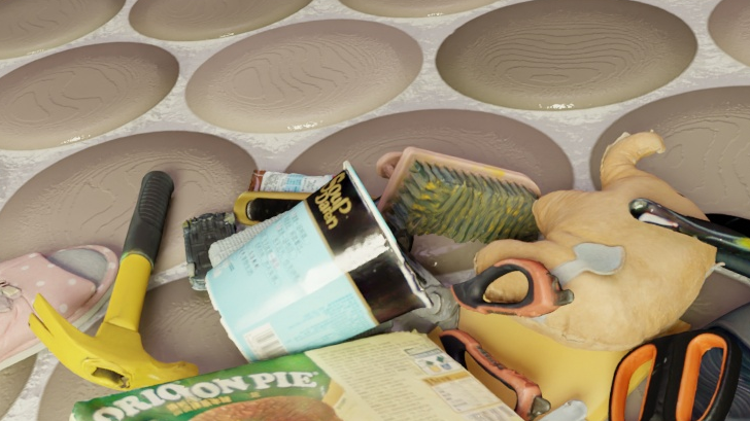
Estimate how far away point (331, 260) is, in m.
0.558
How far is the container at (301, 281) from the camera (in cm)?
71.5
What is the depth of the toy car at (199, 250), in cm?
81.0
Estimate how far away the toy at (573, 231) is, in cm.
68.0
